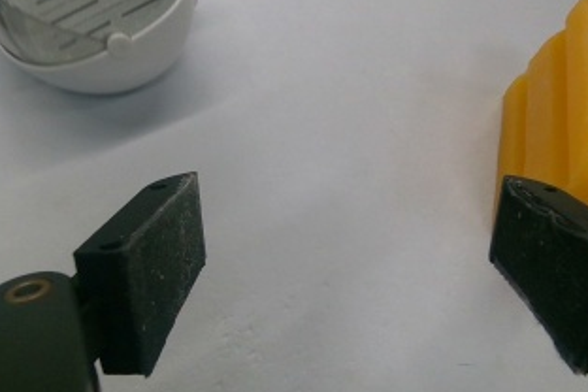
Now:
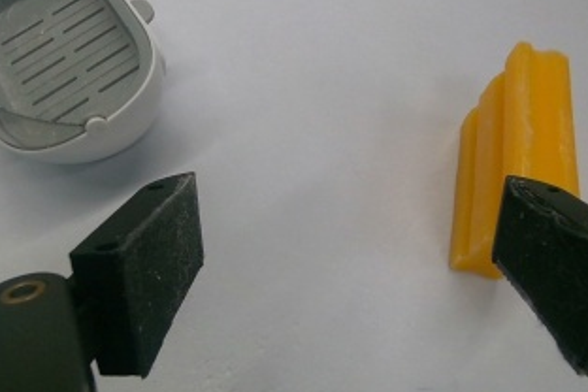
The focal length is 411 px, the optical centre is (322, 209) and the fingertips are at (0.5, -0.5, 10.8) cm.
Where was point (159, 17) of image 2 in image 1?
out of view
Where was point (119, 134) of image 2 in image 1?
[142, 63]
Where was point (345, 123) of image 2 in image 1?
[381, 83]
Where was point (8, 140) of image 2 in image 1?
[14, 51]
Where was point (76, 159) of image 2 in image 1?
[92, 87]
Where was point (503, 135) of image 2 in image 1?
[565, 92]
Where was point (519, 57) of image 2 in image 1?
[585, 9]
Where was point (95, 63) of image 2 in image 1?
out of view
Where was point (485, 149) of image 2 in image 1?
[540, 110]
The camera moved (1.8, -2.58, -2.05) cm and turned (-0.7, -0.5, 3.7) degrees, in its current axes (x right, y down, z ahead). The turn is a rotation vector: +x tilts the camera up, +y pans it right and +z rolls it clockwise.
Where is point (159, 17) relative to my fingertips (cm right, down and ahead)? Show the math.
In image 1: out of view, so can't triangulate
Depth ≈ 28.5 cm
Right of the camera = (x − centre x) × depth / focal length = (159 − 322) × 28.5 / 411 = -11.3 cm
Down from the camera = (y − centre y) × depth / focal length = (17 − 209) × 28.5 / 411 = -13.3 cm
From the fingertips = (right, down, depth) − fingertips = (-11.3, -13.3, 28.5) − (0.5, -0.5, 10.8) = (-11.8, -12.8, 17.7) cm
Between the fingers? no
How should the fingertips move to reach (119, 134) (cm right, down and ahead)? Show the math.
In image 1: (142, 63)
Lens distortion: small
With the camera's turn undone = (142, 63) rotated by (0.7, 0.5, -3.7) degrees = (136, 70)
Disparity in y = 70 − 134 = -64 px
Pixels from centre = 70 − 209 = -139 px
Depth = (focal length × move down − pixels from centre × move ahead) / disparity = (411 × (-2.58) − (-139) × (-2.05)) / (-64) = (-1060.38 − 284.95) / (-64) = -1345.33 / (-64) = 21.0 cm
Right of the camera = (x − centre x) × depth / focal length = (119 − 322) × 21.0 / 411 = -10.4 cm
Down from the camera = (y − centre y) × depth / focal length = (134 − 209) × 21.0 / 411 = -3.8 cm
From the fingertips = (right, down, depth) − fingertips = (-10.4, -3.8, 21.0) − (0.5, -0.5, 10.8) = (-10.9, -3.3, 10.2) cm
Between the fingers? no
